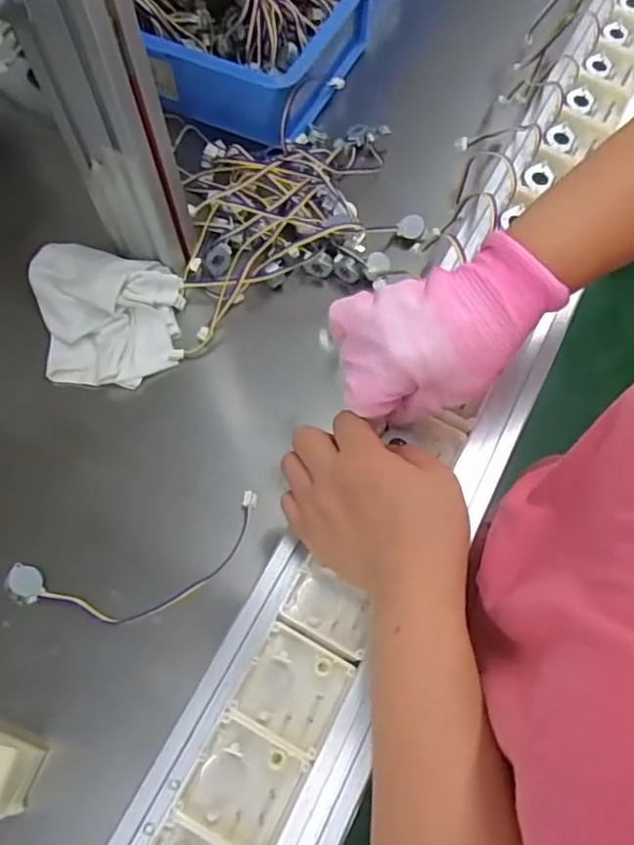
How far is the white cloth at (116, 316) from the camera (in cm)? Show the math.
Endpoints: (35, 298), (185, 299)
True span ≈ 14.1 cm
Span in pixels = √((185 − 35)² + (299 − 298)²) = 150 px
Focal length ≈ 600 px
Distance from the camera = focal length × true span ÷ span in pixels = 600 × 14.1 ÷ 150 = 56.4 cm
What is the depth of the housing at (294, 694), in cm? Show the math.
Endpoints: (317, 644), (269, 730)
True span ≈ 5.2 cm
Span in pixels = √((317 − 269)² + (730 − 644)²) = 98 px
Distance from the camera = focal length × true span ÷ span in pixels = 600 × 5.2 ÷ 98 = 31.8 cm
